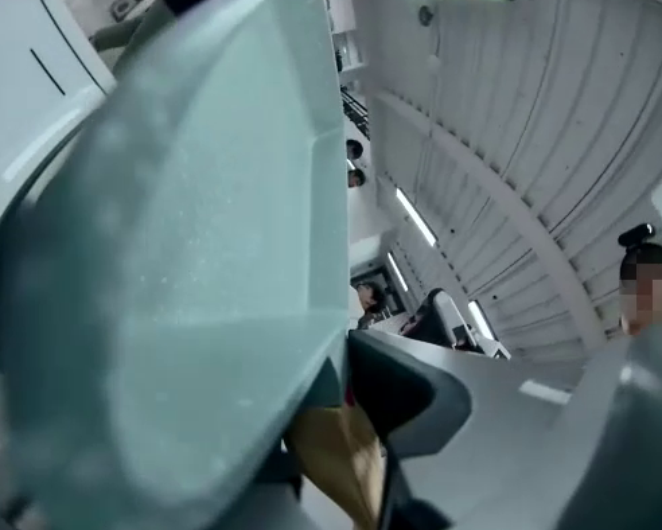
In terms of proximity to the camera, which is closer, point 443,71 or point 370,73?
point 443,71

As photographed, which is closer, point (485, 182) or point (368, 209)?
point (485, 182)

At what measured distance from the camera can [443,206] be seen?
2.969m

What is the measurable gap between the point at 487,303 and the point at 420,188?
7.519 ft

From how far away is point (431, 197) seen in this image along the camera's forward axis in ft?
10.547

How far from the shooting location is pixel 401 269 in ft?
16.924

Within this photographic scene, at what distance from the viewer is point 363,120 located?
438.8cm

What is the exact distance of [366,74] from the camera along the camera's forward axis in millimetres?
2508

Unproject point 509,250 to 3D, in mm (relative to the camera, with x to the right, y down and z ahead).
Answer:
(2081, -99, 1943)

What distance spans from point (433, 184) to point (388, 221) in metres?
1.791

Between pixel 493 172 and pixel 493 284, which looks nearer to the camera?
pixel 493 172

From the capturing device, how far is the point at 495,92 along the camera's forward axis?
112.0cm

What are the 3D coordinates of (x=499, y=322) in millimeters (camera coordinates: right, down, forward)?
(2459, 913, 2498)

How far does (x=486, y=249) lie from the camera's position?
234.1 centimetres

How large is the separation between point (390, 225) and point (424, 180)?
159.9cm

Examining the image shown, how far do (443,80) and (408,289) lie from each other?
4.487 meters

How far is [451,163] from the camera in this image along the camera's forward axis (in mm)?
2311
